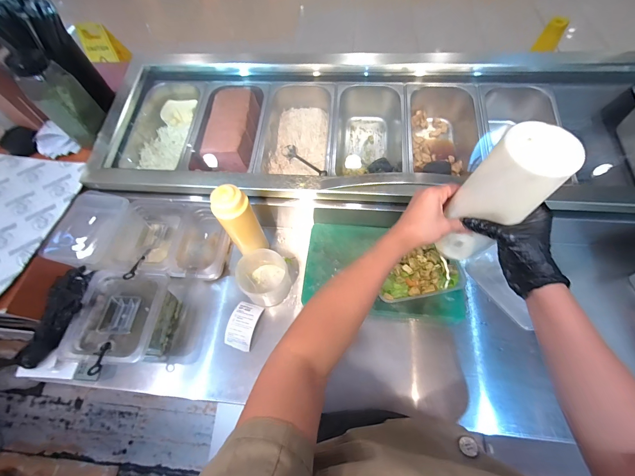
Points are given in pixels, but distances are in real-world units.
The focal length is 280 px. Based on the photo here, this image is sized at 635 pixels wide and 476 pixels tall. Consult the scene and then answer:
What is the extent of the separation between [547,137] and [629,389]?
0.929 ft

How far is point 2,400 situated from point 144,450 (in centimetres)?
75.2

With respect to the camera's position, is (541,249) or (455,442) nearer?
(455,442)

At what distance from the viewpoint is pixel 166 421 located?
124.5 centimetres

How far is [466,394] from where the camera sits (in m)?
0.504

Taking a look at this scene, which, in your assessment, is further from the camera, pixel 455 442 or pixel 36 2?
pixel 36 2

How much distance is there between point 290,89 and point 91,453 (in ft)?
5.580

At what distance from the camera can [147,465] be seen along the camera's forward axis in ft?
3.779

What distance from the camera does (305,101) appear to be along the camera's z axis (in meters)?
0.761

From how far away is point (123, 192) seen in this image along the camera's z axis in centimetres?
63.5

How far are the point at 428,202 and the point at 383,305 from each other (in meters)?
0.258

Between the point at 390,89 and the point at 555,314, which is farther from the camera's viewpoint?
the point at 390,89

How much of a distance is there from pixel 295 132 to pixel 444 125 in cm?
40.8

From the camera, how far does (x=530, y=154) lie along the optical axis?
28.4 cm

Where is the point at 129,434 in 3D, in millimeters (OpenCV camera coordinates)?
(-805, 840, 1179)

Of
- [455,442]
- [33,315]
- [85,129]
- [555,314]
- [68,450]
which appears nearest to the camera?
[455,442]

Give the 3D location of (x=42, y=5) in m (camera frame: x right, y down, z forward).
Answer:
(-0.591, -0.499, 0.591)

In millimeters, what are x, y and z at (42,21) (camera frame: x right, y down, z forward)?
(-581, -458, 583)

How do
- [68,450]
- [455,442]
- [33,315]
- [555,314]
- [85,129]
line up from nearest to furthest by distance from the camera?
[455,442]
[555,314]
[33,315]
[85,129]
[68,450]

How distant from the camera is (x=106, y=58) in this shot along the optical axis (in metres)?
2.084

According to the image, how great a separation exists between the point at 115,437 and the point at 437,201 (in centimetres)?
164.9

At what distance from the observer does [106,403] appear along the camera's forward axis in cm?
126.8

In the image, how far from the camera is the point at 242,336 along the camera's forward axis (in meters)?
0.563
